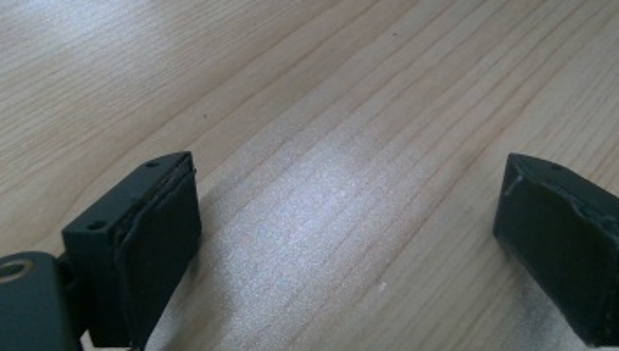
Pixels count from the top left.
(1) How far is the spot at (530, 71) away from the spot at (281, 11)? (in centimetres)
Solution: 8.9 centimeters.
(2) Which is the closer of the two, the spot at (512, 162) or the spot at (120, 116)?
Solution: The spot at (512, 162).
(3) Need depth of the spot at (202, 41) from the camera. (in centimetres)
Solution: 13.3 centimeters.
(4) Does the gap between the lens and the spot at (281, 11) exceed 28 centimeters?
Solution: No.
(5) how far apart the spot at (512, 162) and the spot at (446, 85)
(in centimetres)
Solution: 6.3 centimeters.
(6) From the camera, how far is the spot at (530, 71)? (in centimetres)
Solution: 12.5 centimeters.
(7) In three-dimensional space, how far apart are the spot at (177, 58) and the spot at (202, 41)? (in centimetres)
Solution: 1.1 centimeters.
(8) Estimate the camera's range to the spot at (446, 85). (in centimetres)
Solution: 12.3 centimeters.
